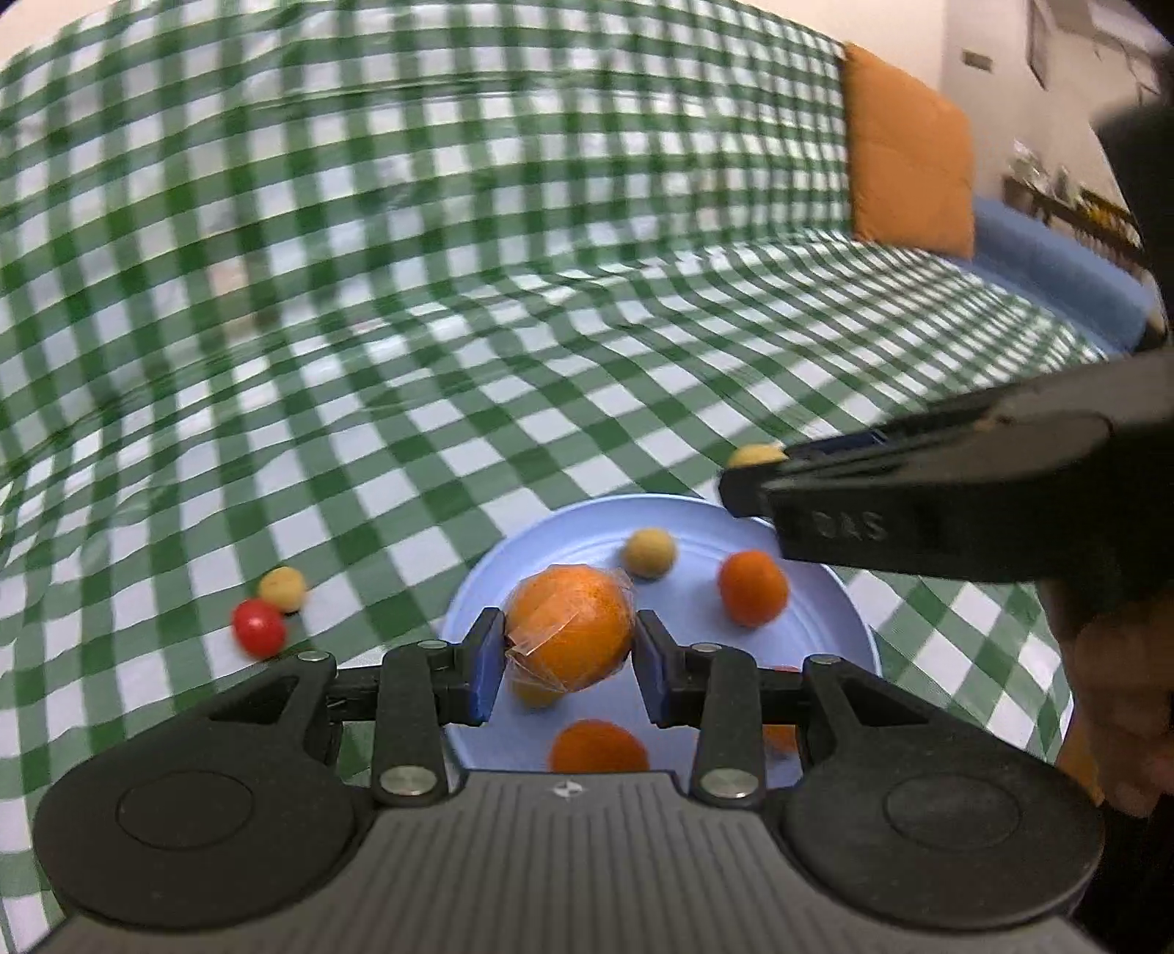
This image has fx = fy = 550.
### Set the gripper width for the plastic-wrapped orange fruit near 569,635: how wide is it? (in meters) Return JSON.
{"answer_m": 0.032}

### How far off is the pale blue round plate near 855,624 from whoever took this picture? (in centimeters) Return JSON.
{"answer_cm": 23.5}

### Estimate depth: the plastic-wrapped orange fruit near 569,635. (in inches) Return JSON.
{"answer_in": 5.2}

